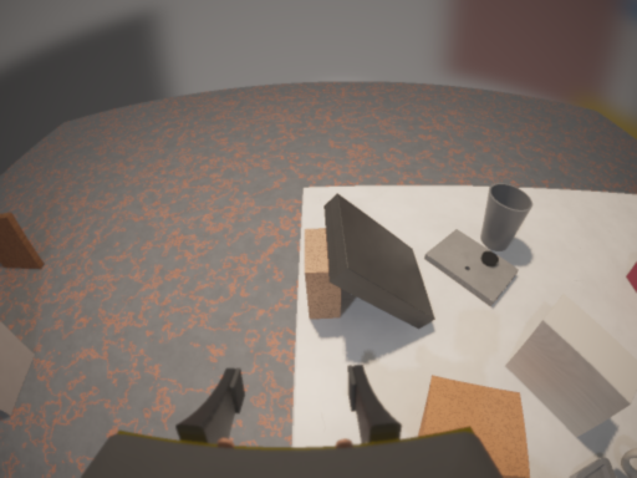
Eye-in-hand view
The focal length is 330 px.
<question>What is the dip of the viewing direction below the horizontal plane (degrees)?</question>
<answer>around 42°</answer>
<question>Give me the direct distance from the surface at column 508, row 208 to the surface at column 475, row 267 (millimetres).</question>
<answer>around 88 mm</answer>
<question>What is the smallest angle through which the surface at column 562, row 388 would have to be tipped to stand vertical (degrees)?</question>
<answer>around 0°</answer>
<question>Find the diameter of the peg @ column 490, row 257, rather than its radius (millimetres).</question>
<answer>around 26 mm</answer>
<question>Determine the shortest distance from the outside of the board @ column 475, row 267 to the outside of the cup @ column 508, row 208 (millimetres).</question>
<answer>around 13 mm</answer>
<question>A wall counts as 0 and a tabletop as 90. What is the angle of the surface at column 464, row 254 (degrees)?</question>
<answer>around 90°</answer>
